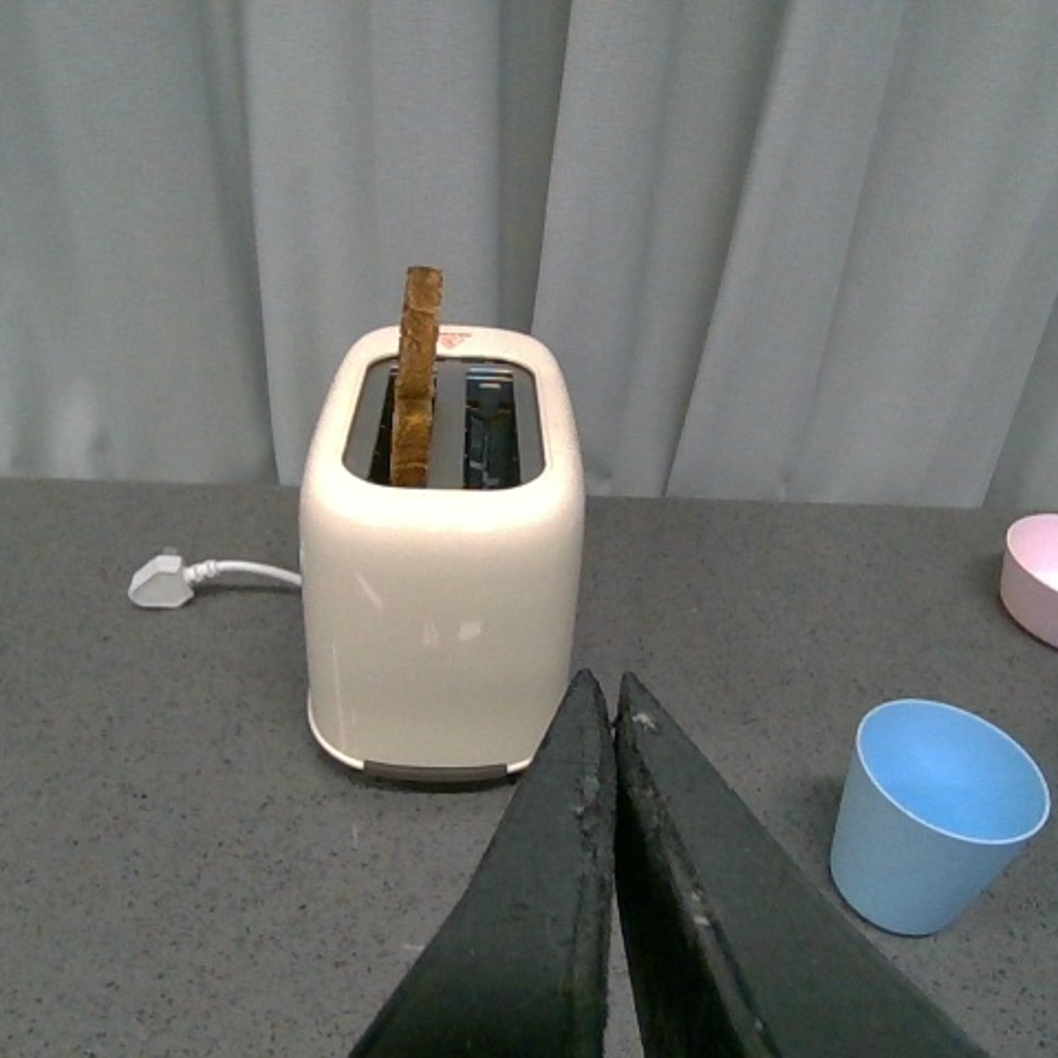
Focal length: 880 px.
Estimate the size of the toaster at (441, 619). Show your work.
Actual size ≈ 25.2 cm
Edge pixels: (441, 329), (441, 781)
Size in pixels = 781 − 329 = 452 px
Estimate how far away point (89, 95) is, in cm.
53.1
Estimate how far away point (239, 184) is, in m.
0.581
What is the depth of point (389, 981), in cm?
35.8
